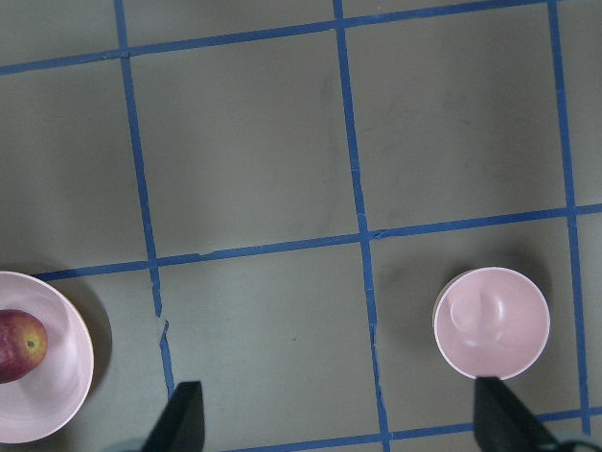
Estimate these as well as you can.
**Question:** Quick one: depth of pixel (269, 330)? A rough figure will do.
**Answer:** 20 in, roughly.

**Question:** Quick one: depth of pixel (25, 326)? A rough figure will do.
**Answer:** 18 in, roughly.

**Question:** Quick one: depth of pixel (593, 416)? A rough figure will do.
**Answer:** 20 in, roughly.

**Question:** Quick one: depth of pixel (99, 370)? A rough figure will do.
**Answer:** 20 in, roughly.

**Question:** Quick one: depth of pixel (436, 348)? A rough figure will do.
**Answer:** 20 in, roughly.

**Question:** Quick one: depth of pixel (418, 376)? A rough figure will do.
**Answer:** 20 in, roughly.

